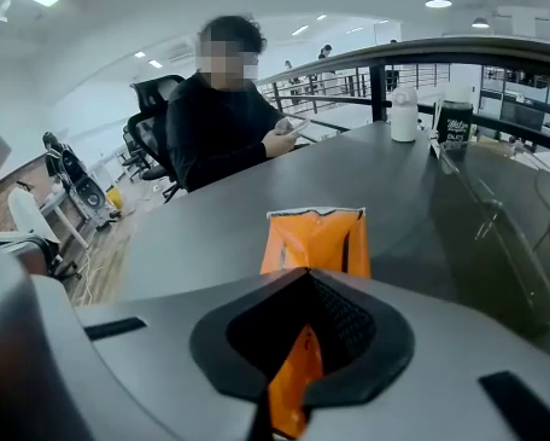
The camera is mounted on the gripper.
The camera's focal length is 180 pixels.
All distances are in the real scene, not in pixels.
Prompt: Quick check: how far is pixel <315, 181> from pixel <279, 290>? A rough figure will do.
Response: About 28 centimetres

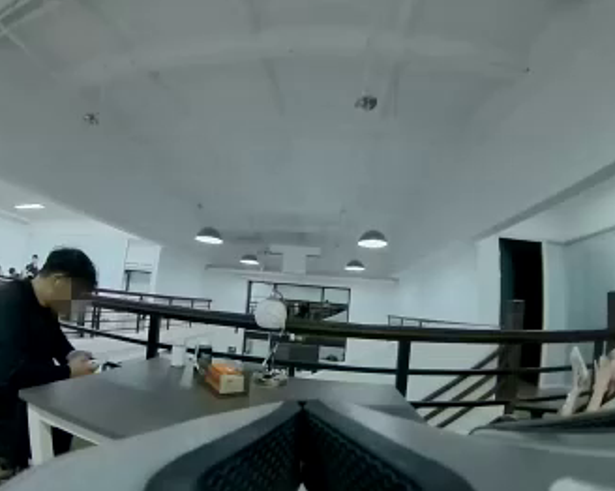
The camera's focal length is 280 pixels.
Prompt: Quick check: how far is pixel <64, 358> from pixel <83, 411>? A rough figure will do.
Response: About 70 centimetres

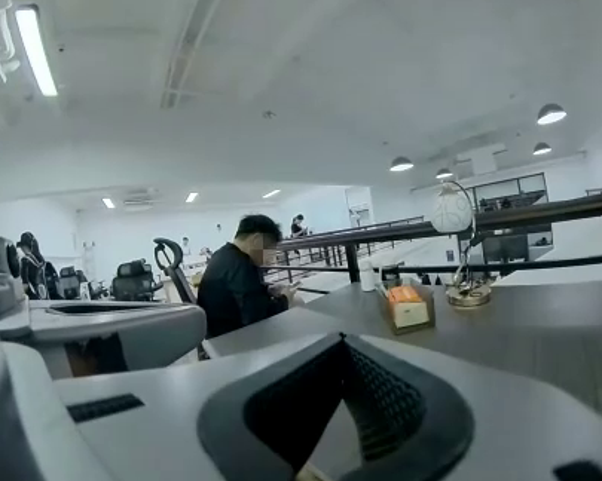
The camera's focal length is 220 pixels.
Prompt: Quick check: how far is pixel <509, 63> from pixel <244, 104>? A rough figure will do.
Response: About 448 centimetres

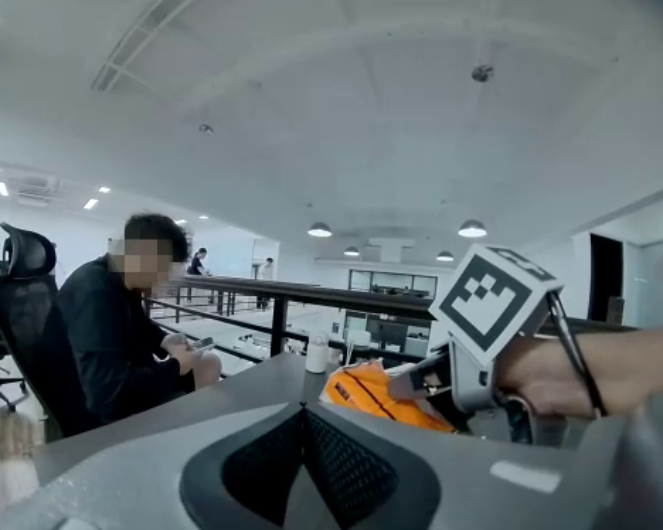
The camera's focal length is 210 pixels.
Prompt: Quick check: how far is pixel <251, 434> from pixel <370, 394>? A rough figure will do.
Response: About 20 centimetres

